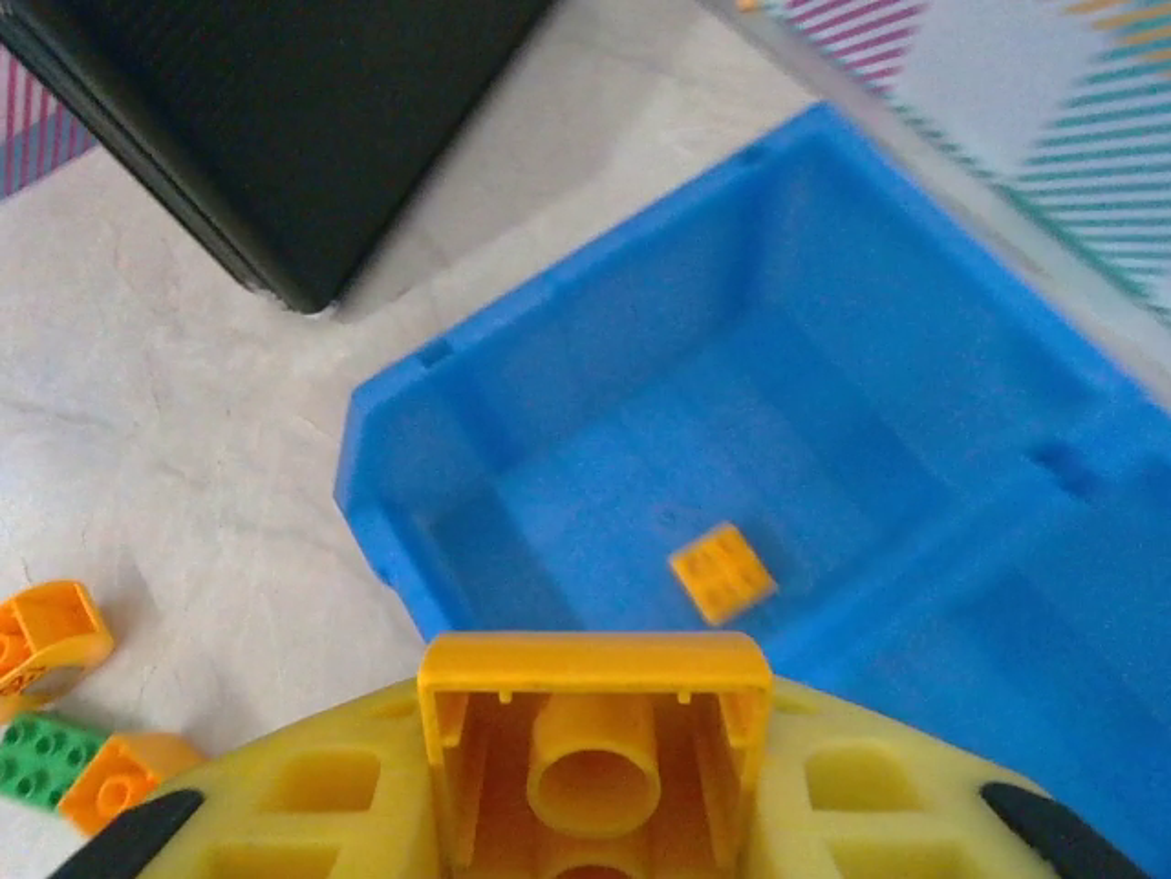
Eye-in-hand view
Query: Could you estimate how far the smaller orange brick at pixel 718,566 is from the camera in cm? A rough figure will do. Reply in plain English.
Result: Maybe 30 centimeters.
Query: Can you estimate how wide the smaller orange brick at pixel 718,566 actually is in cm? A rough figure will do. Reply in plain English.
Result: Probably around 3 centimeters.
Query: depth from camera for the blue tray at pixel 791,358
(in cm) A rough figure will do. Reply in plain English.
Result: Estimated at 35 centimeters.
